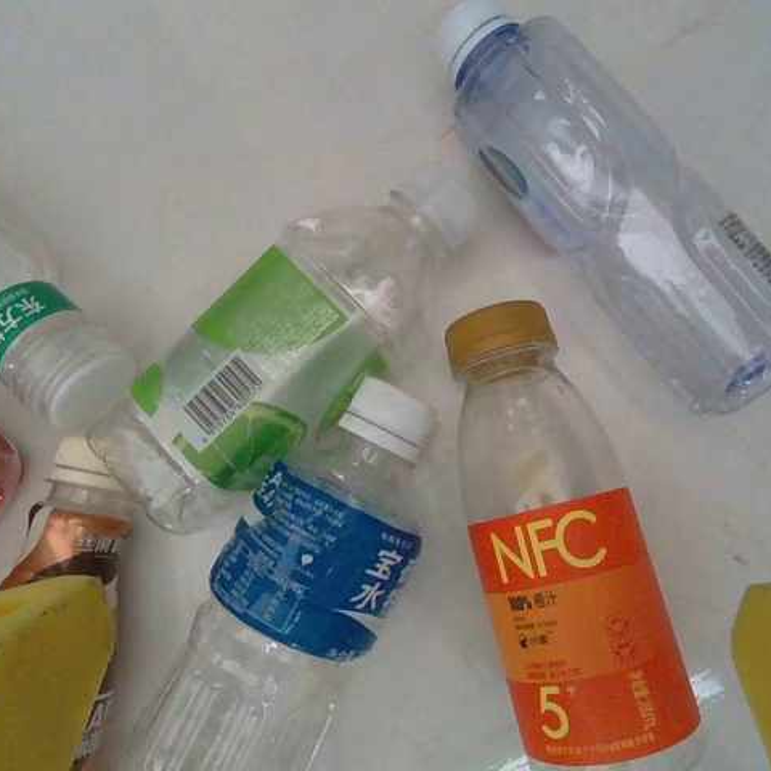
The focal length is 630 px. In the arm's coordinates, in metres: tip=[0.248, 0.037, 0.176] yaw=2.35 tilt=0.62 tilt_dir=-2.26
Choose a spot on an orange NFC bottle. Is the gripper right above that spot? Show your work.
Orange NFC bottle: at (599, 686)
Spot straight below the gripper: (446, 530)
Offset right in the picture ≈ 0.047 m
Offset up in the picture ≈ -0.041 m
Picture right, in the arm's axes = (cos(yaw), sin(yaw)) = (cos(2.35), sin(2.35)) = (-0.703, 0.711)
Picture up, in the arm's axes = (-sin(yaw), cos(yaw)) = (-0.711, -0.703)
Move = offset right × picture right + offset up × picture up = 0.047 × (-0.703, 0.711) + (-0.041) × (-0.711, -0.703) = (-0.004, 0.062) m
Goal = tip + move = (0.248, 0.037) + (-0.004, 0.062) = (0.244, 0.099) m
Length of the move = √((-0.004)² + 0.062²) = 0.062 m
Lined up (within 0.02 m)? 0.062 ≥ 0.02, so no
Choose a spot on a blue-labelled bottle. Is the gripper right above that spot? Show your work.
Blue-labelled bottle: at (707, 304)
Spot straight below the gripper: (446, 530)
Offset right in the picture ≈ 0.089 m
Offset up in the picture ≈ 0.078 m
Picture right, in the arm's axes = (cos(yaw), sin(yaw)) = (cos(2.35), sin(2.35)) = (-0.703, 0.711)
Picture up, in the arm's axes = (-sin(yaw), cos(yaw)) = (-0.711, -0.703)
Move = offset right × picture right + offset up × picture up = 0.089 × (-0.703, 0.711) + 0.078 × (-0.711, -0.703) = (-0.118, 0.008) m
Goal = tip + move = (0.248, 0.037) + (-0.118, 0.008) = (0.130, 0.045) m
Length of the move = √((-0.118)² + 0.008²) = 0.118 m
Lined up (within 0.02 m)? 0.118 ≥ 0.02, so no
